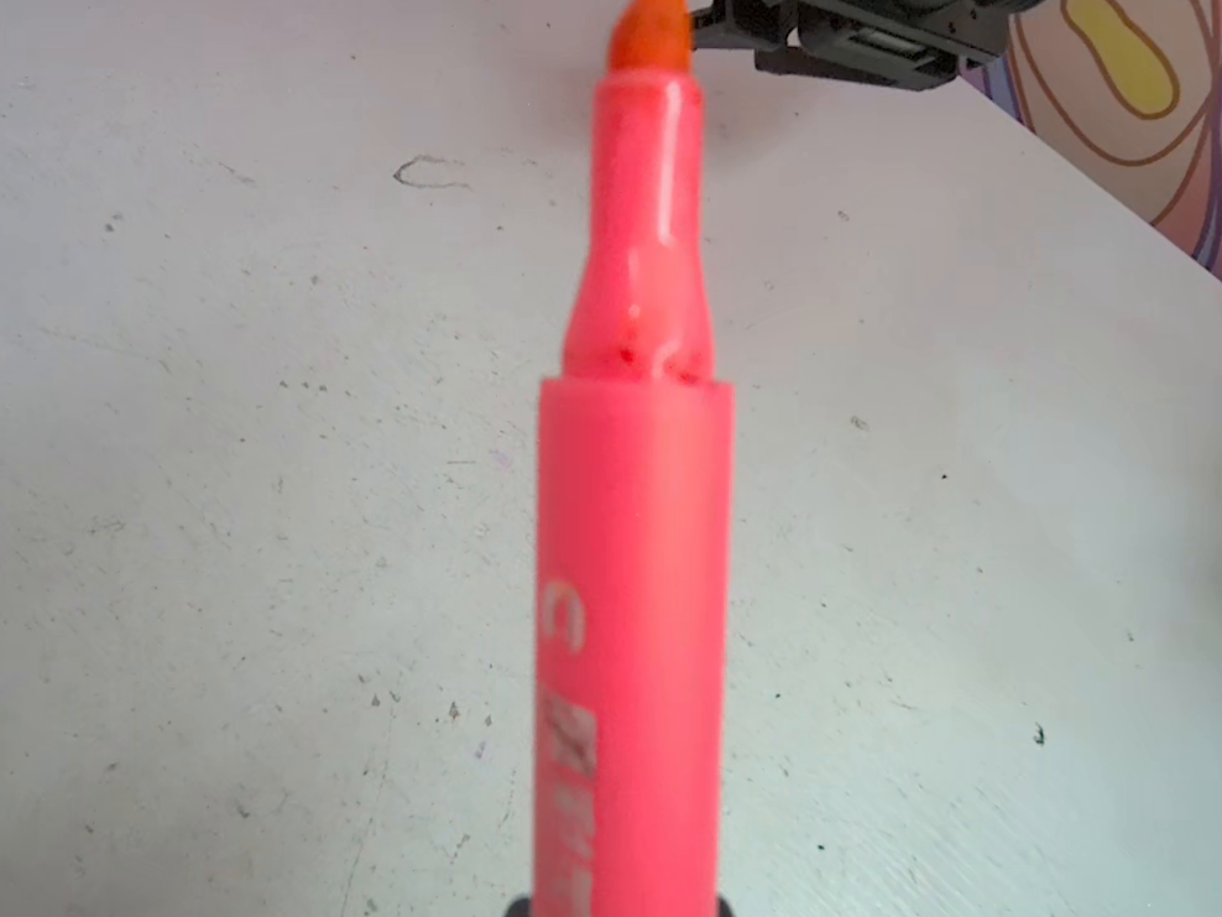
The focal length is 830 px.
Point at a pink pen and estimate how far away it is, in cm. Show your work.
Position in the image: (637, 408)
Opposite edges: (537, 600), (725, 603)
Size in pixels = √((725 - 537)² + (603 - 600)²) = 188 px
True size ≈ 1.4 cm
Distance from the camera = focal length · true size / size in pixels = 830 · 1.4 / 188 = 6.2 cm
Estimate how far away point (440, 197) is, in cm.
32.0
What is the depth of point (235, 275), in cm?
27.1
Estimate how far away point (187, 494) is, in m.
0.227
